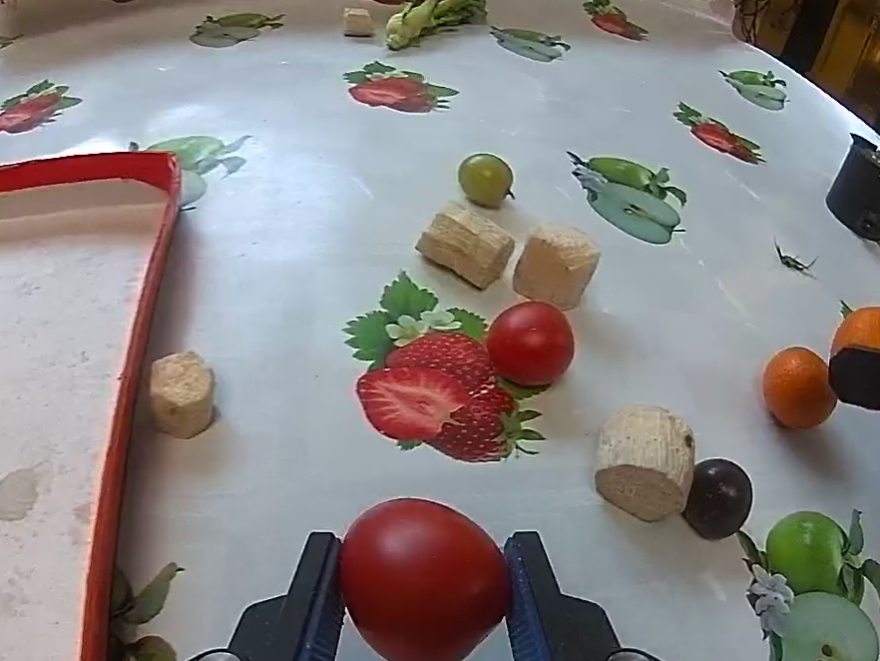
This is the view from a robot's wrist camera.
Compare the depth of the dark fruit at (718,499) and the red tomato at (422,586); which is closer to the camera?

I'd say the red tomato.

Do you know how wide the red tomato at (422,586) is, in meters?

It's about 0.033 meters across.

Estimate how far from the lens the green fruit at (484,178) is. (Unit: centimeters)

It's 29.1 centimeters away.

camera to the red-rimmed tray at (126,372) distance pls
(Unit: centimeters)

It's 17.9 centimeters away.

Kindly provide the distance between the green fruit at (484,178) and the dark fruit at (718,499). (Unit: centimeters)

18.9 centimeters or so.

